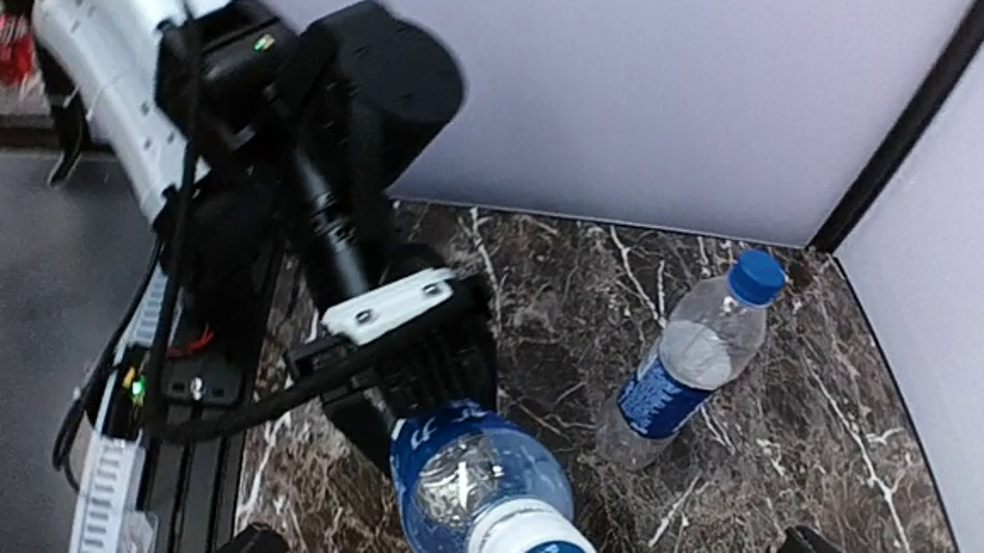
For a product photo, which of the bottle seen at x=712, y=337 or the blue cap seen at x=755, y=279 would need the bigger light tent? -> the bottle
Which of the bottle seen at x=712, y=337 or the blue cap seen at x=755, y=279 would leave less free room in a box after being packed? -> the bottle
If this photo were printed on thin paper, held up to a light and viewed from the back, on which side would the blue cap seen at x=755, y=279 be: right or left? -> left
